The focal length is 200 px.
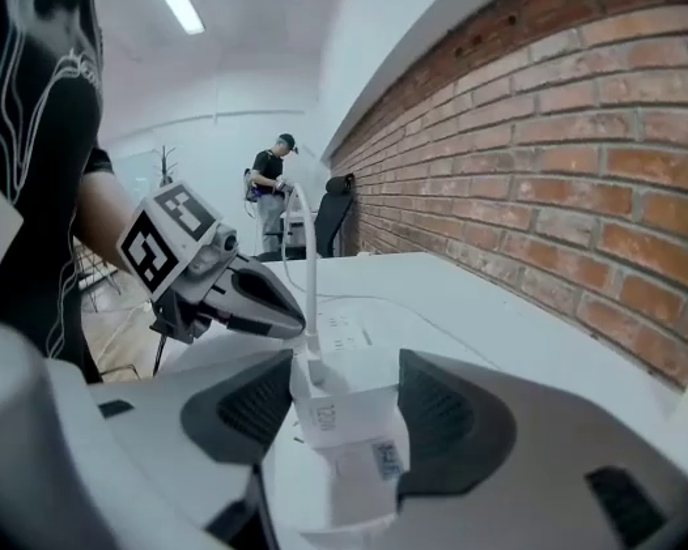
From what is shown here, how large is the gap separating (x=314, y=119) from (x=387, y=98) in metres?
1.98

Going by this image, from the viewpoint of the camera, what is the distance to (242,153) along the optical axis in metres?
2.11

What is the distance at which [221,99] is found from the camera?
176.3cm

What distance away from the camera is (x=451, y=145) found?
0.46 m

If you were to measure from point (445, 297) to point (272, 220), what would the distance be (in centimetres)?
203.2

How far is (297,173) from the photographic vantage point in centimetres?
236.7

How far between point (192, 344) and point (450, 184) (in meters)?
0.69

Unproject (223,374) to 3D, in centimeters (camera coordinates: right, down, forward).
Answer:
(-4.6, 3.9, 6.6)

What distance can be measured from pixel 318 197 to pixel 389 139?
187.8 centimetres

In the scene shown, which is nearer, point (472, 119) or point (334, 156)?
point (472, 119)

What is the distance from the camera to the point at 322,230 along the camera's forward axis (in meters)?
1.53

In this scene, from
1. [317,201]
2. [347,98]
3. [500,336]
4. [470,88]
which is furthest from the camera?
[317,201]

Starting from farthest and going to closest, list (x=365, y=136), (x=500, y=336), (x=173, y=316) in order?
1. (x=365, y=136)
2. (x=500, y=336)
3. (x=173, y=316)

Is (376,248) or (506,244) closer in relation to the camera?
(506,244)

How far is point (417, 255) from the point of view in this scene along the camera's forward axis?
61.6 cm

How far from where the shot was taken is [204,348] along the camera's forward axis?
23.4cm

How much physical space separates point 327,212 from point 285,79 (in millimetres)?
2257

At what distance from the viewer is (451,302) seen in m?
0.34

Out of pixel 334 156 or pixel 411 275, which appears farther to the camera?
pixel 334 156

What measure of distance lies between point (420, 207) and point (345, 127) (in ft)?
3.26

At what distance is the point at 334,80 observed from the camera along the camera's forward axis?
114.0 centimetres

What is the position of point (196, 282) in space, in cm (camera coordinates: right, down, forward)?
(-13.1, 1.0, 15.3)

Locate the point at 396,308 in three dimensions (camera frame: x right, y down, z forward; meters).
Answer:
(0.090, 0.059, 0.330)
